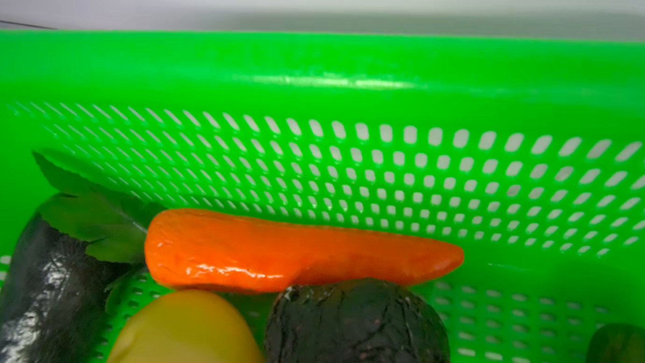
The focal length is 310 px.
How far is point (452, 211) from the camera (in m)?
0.12
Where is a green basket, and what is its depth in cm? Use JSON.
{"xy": [617, 170], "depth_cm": 9.5}
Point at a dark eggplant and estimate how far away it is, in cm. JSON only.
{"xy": [45, 322], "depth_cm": 13.7}
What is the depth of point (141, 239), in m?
0.15
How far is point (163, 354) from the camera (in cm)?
11.7
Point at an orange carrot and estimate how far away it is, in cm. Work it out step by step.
Pixel: (207, 250)
Endpoints: (144, 246), (459, 266)
Size in pixels = √((459 - 144)² + (266 - 246)²) = 316 px
Physical size ≈ 13.8 cm
Distance = focal length × physical size / size in pixels = 310 × 13.8 / 316 = 13.5 cm
